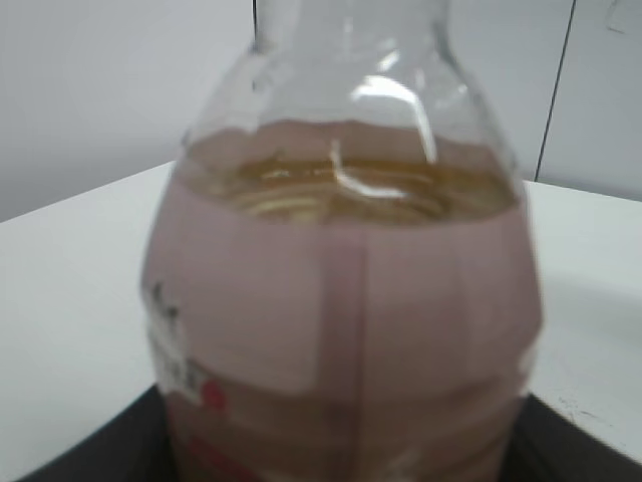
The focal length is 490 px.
The front-to-back separation from the point at (9, 302) back to the point at (46, 221) is 10.6 centimetres.
From the point at (128, 297) to the point at (524, 299) it is 26.2 centimetres.
Taking the point at (128, 297) as the reference, the point at (530, 111) is farther away by 19.3 centimetres.
The depth of the point at (524, 299) is 33.5 centimetres.
In camera coordinates, the point at (17, 388) has a depth of 24.9 centimetres.
Measured in 3D, the distance from the point at (46, 221) to the point at (17, 388) is 20.7 centimetres.
The distance between the lens and the point at (558, 159) is 51.9 centimetres.
